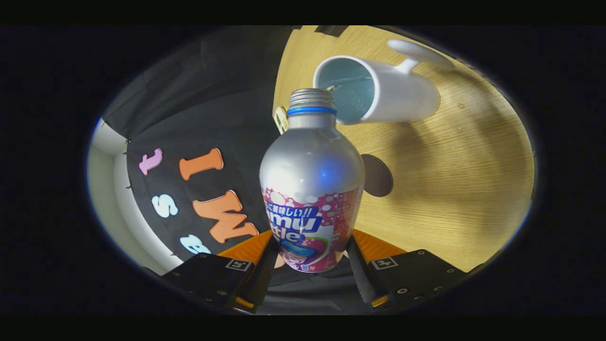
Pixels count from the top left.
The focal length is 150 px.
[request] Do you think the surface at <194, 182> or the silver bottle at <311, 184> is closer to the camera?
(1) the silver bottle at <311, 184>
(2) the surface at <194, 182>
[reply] 1
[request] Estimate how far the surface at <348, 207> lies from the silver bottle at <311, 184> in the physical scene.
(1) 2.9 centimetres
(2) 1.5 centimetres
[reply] 1
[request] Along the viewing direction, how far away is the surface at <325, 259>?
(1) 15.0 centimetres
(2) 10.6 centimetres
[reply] 2
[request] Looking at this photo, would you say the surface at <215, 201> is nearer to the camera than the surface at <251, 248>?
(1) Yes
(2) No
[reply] 2
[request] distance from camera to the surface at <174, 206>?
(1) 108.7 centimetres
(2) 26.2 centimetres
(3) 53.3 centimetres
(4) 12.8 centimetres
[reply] 3
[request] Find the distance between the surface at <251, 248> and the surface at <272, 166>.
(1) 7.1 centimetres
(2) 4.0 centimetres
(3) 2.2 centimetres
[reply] 1
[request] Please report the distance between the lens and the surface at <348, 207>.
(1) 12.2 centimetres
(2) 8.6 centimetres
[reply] 2
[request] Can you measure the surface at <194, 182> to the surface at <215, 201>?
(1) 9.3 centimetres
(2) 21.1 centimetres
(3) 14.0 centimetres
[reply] 3
